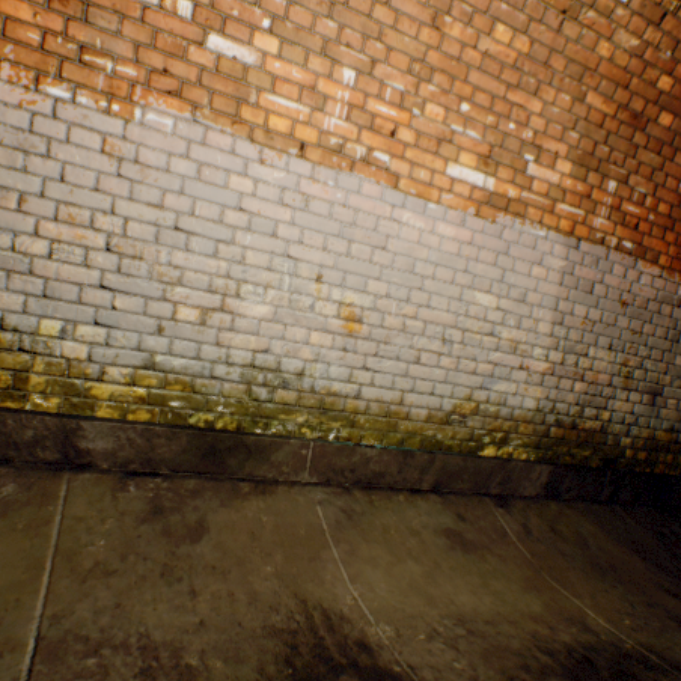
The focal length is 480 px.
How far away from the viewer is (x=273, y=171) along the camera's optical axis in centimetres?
269

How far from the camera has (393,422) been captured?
312 cm

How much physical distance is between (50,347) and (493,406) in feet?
9.20

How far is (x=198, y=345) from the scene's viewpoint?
254 cm

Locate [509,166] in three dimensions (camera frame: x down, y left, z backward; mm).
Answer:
(-1140, -1103, -3393)

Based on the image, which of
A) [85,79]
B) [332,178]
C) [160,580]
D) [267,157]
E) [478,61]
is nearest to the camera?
[160,580]

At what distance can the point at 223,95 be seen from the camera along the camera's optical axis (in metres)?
2.54

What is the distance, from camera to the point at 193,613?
5.55ft

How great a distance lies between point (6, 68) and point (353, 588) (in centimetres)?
282

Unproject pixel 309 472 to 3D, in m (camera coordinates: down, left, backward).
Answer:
(0.77, 0.19, -2.75)

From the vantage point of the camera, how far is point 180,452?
95.1 inches

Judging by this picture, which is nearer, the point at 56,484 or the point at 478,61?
the point at 56,484

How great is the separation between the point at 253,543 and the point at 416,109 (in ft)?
8.62

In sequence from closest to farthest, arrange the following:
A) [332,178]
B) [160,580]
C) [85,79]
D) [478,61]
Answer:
1. [160,580]
2. [85,79]
3. [332,178]
4. [478,61]

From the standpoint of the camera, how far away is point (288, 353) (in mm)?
2778

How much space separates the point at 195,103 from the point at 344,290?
4.17ft

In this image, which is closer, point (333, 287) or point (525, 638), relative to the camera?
point (525, 638)

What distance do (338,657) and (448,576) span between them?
0.93 meters

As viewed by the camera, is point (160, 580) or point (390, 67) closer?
point (160, 580)

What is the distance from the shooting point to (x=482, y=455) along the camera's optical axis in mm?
3442

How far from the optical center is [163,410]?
2.47m

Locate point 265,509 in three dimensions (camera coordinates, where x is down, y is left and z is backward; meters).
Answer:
(0.87, 0.38, -2.38)

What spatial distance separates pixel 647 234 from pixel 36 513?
449 cm
